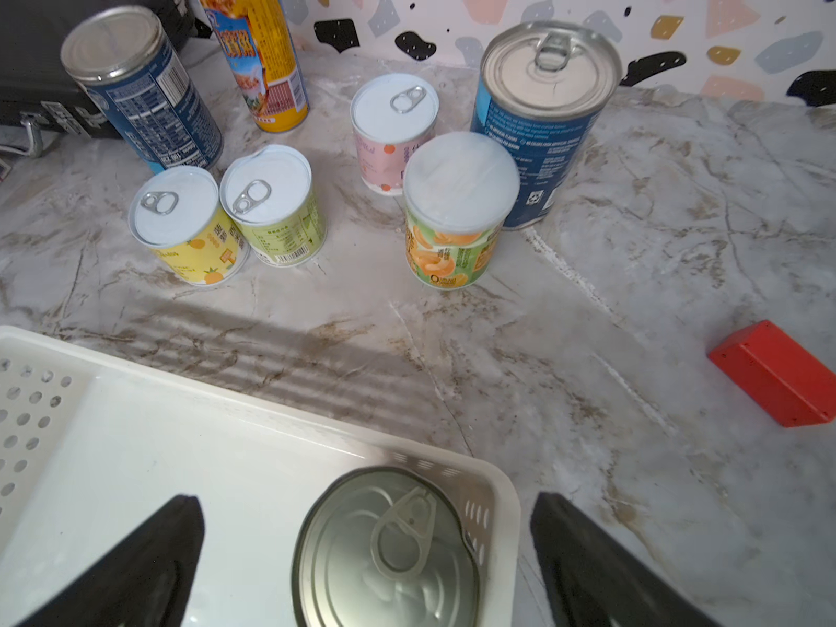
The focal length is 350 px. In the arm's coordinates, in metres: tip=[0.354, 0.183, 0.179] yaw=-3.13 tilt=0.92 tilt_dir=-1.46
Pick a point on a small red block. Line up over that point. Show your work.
Small red block: at (786, 380)
Spot straight below the gripper: (388, 505)
Offset right in the image: about 0.244 m
Offset up in the image: about 0.065 m
Image right, in the arm's axes = (cos(yaw), sin(yaw)) = (cos(-3.13), sin(-3.13)) = (-1.000, -0.012)
Image up, in the arm's axes = (-sin(yaw), cos(yaw)) = (0.012, -1.000)
Move = offset right * image right + offset up * image up = 0.244 * (-1.000, -0.012) + 0.065 * (0.012, -1.000) = (-0.243, -0.068) m
Goal = tip + move = (0.354, 0.183) + (-0.243, -0.068) = (0.111, 0.115) m
Length of the move = sqrt((-0.243)^2 + (-0.068)^2) = 0.252 m
Already lined up (within 0.02 m)? 0.252 >= 0.02, so no
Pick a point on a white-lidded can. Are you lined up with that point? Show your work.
White-lidded can: at (395, 105)
Spot straight below the gripper: (388, 505)
Offset right in the image: about 0.007 m
Offset up in the image: about 0.283 m
Image right, in the arm's axes = (cos(yaw), sin(yaw)) = (cos(-3.13), sin(-3.13)) = (-1.000, -0.012)
Image up, in the arm's axes = (-sin(yaw), cos(yaw)) = (0.012, -1.000)
Move = offset right * image right + offset up * image up = 0.007 * (-1.000, -0.012) + 0.283 * (0.012, -1.000) = (-0.004, -0.283) m
Goal = tip + move = (0.354, 0.183) + (-0.004, -0.283) = (0.350, -0.100) m
Length of the move = sqrt((-0.004)^2 + (-0.283)^2) = 0.283 m
Lined up (within 0.02 m)? 0.283 >= 0.02, so no
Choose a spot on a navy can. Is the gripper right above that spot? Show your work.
Navy can: at (549, 64)
Spot straight below the gripper: (388, 505)
Offset right in the image: about 0.112 m
Offset up in the image: about 0.246 m
Image right, in the arm's axes = (cos(yaw), sin(yaw)) = (cos(-3.13), sin(-3.13)) = (-1.000, -0.012)
Image up, in the arm's axes = (-sin(yaw), cos(yaw)) = (0.012, -1.000)
Move = offset right * image right + offset up * image up = 0.112 * (-1.000, -0.012) + 0.246 * (0.012, -1.000) = (-0.109, -0.247) m
Goal = tip + move = (0.354, 0.183) + (-0.109, -0.247) = (0.245, -0.064) m
Length of the move = sqrt((-0.109)^2 + (-0.247)^2) = 0.270 m
Lined up (within 0.02 m)? 0.270 >= 0.02, so no
